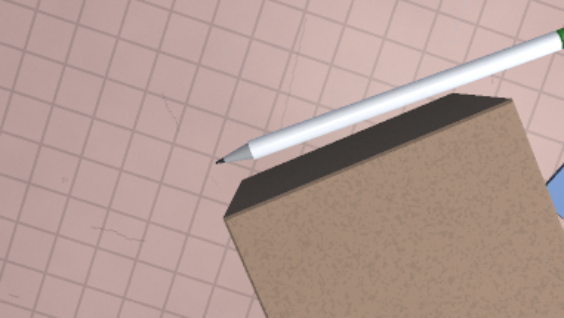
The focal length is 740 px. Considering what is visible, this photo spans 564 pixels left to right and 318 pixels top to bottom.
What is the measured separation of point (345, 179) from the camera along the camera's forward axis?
19.5 centimetres

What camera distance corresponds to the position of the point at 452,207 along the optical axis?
195 mm

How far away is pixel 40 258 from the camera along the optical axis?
10.88 inches

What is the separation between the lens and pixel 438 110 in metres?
0.233

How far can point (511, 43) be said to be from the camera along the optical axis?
0.265 meters

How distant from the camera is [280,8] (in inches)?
10.43

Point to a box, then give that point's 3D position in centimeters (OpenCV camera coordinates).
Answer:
[424,295], at (3.8, 3.6, 19.8)

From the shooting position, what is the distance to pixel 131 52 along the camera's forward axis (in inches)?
10.54

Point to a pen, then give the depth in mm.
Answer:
[415, 90], 260 mm
